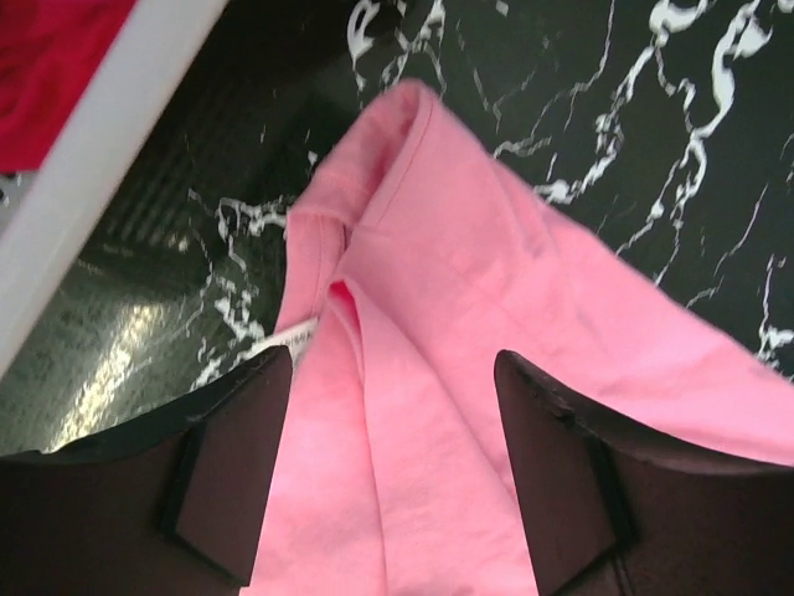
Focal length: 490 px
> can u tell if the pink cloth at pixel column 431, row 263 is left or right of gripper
Easy: right.
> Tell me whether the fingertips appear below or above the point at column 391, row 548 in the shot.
In the shot, the fingertips are above the point at column 391, row 548.
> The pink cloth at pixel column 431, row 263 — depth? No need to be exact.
Looks like 214 millimetres.
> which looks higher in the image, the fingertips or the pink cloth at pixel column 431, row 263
In the image, the pink cloth at pixel column 431, row 263 appears higher than the fingertips.
